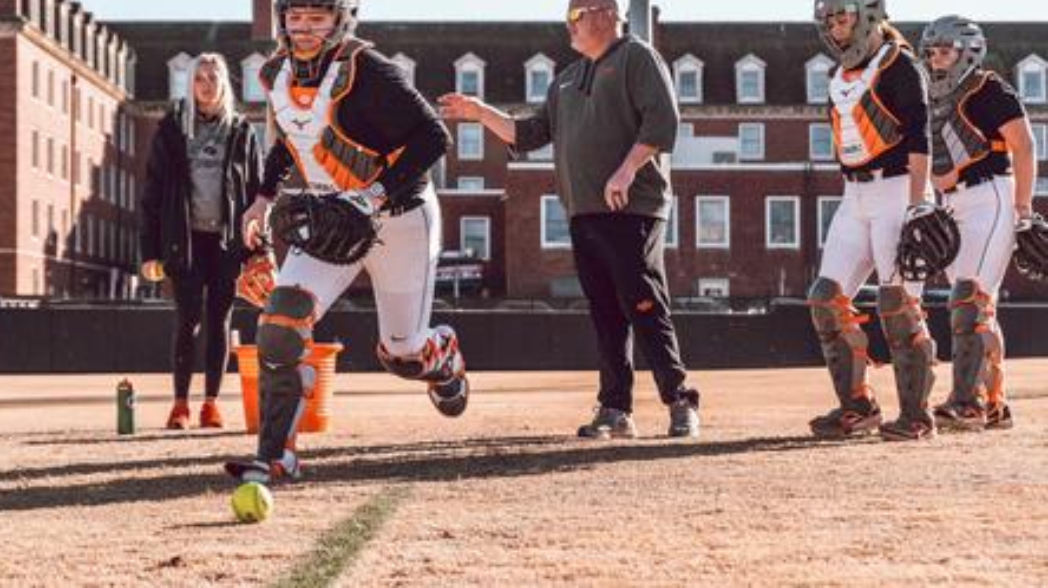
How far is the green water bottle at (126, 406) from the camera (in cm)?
1060.2
